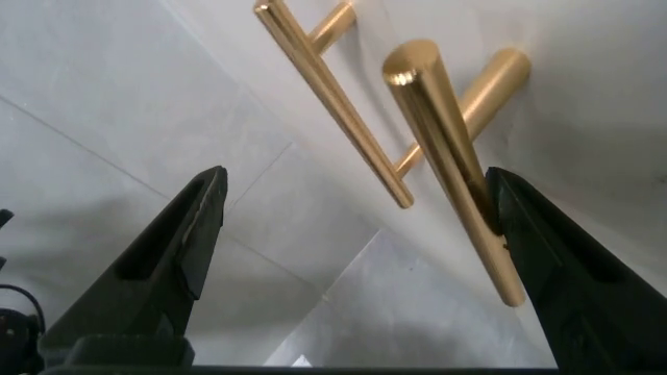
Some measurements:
(1) How far away from the viewer does the point at (279,23) sit?
[A] 12.9cm
[B] 21.0cm
[C] 7.9cm
Solution: A
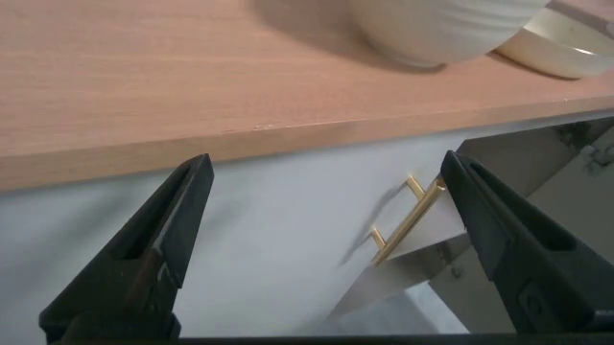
(2) How far away from the viewer does the point at (565,35) sit?
[A] 136.6cm
[B] 72.2cm
[C] 38.1cm
Solution: C
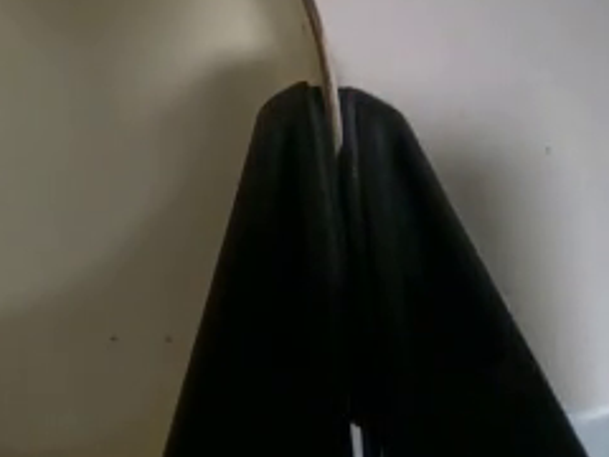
(3) How far away from the viewer does the point at (82,275) sit?
[A] 11.8cm
[B] 16.9cm
Solution: B
